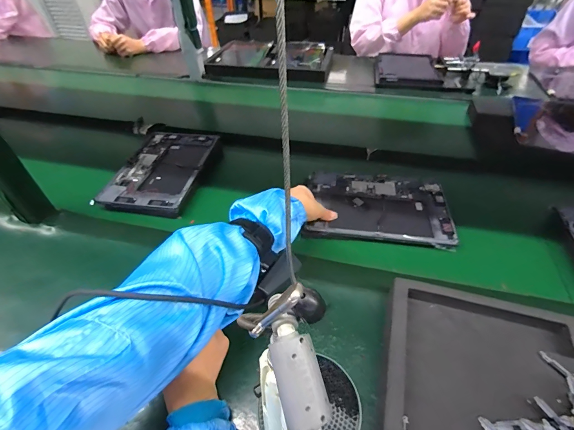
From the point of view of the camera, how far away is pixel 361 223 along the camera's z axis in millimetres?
548

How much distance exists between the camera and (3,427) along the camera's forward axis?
16.9 cm

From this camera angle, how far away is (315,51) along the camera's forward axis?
1132 millimetres

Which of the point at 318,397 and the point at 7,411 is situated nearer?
the point at 318,397

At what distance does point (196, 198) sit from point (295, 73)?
23.75 inches

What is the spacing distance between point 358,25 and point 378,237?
1.049 m

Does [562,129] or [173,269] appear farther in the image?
[562,129]

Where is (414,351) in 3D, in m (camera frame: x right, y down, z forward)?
(0.157, 0.168, 0.380)

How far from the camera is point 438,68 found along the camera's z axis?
1.027 metres

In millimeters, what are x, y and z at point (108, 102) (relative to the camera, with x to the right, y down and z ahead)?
(-579, -363, 998)

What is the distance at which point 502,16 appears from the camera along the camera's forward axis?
2.139m

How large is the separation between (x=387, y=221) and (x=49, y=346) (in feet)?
1.587

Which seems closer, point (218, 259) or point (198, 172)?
point (218, 259)

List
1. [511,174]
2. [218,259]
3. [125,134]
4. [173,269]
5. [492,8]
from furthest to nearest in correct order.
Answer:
[492,8], [125,134], [511,174], [218,259], [173,269]

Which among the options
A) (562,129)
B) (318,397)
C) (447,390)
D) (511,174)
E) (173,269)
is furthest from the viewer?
(562,129)

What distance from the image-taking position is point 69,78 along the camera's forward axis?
1119mm

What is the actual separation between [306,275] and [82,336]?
0.310m

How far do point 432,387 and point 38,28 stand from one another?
2.168 meters

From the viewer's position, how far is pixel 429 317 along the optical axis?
0.409 m

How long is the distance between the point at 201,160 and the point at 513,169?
2.305 ft

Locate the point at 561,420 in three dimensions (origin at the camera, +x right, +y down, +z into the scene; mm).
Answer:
(283, 212, 318)

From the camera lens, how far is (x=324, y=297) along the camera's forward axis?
0.455 m

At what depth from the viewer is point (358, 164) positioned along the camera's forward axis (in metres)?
0.697
